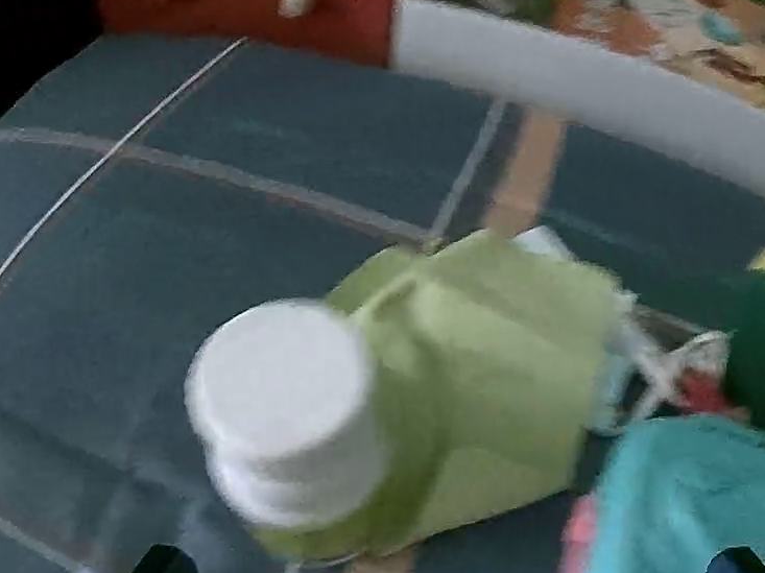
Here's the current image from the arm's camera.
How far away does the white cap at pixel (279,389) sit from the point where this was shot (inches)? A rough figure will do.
roughly 7 inches

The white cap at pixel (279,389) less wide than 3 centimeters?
no

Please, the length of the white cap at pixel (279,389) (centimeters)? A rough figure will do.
roughly 7 centimeters

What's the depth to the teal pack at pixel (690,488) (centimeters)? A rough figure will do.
roughly 18 centimeters

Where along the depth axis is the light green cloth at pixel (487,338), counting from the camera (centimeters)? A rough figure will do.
roughly 28 centimeters

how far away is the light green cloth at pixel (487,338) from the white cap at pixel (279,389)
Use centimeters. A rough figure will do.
roughly 13 centimeters

